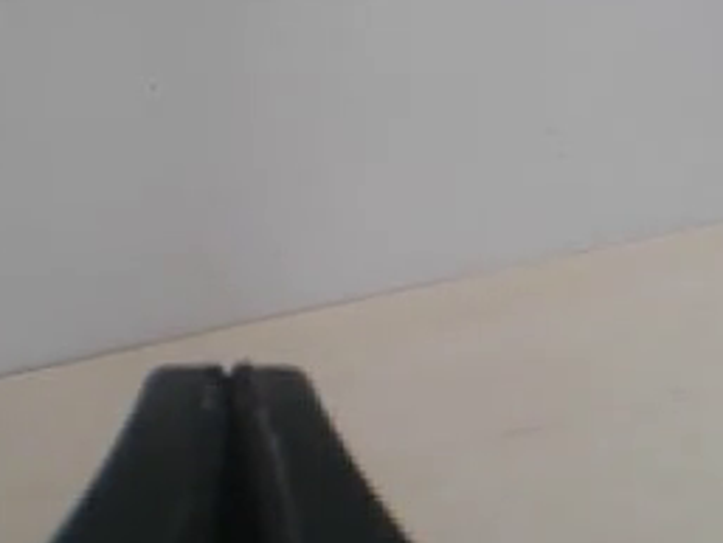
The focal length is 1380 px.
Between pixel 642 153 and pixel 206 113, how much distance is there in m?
0.340

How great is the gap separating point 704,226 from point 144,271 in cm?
44.8

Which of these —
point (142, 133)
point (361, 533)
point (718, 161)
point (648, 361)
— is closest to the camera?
point (361, 533)

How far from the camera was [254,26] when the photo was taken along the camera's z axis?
27.93 inches

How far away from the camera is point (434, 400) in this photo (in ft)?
2.605

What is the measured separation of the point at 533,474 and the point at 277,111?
23.2 cm

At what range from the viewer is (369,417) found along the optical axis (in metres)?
0.770

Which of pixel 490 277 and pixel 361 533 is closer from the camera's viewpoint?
pixel 361 533

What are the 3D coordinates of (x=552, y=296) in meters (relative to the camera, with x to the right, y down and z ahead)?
(0.121, 0.015, 0.908)

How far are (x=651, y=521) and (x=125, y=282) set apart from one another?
297mm

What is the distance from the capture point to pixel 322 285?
843 mm

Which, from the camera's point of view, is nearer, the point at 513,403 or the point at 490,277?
the point at 513,403

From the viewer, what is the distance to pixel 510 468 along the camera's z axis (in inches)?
29.68

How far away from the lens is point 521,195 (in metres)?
0.894

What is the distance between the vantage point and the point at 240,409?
0.108 m

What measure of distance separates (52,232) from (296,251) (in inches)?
6.34

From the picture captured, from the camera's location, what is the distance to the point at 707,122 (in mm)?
954

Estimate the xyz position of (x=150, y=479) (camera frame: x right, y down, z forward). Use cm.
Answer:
(-1.4, 1.4, 9.6)

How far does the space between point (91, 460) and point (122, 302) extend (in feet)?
0.321

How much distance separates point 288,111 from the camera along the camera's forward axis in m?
0.753

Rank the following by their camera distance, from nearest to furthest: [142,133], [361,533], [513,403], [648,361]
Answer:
[361,533], [142,133], [513,403], [648,361]

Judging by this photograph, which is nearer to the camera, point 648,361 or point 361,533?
point 361,533

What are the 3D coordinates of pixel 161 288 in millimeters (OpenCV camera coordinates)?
(-112, 10, 774)
